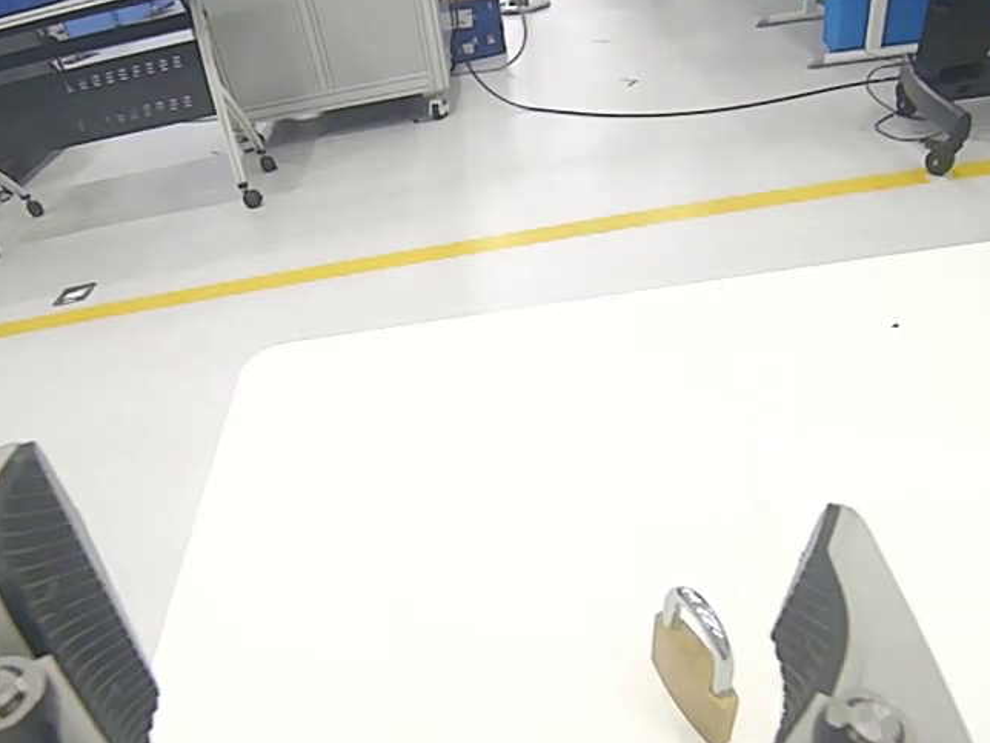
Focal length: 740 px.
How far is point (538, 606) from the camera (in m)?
0.341
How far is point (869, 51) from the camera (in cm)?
277.7
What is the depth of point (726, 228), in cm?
205.2
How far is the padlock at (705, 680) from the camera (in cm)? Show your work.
Physical size ≈ 5.5 cm
Endpoints: (666, 600), (732, 733)
Apparent size = √((732 - 666)² + (733 - 600)²) = 148 px
Depth = focal length · physical size / apparent size = 740 · 5.5 / 148 = 27.5 cm
